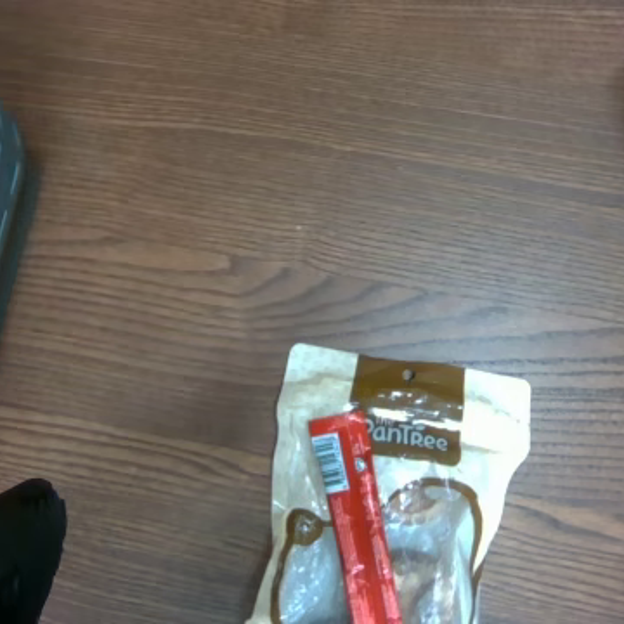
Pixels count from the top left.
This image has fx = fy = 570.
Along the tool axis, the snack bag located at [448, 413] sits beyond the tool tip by 21.0 centimeters.
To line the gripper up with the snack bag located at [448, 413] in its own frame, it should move 5.8 centimeters to the right and 13.2 centimeters down.
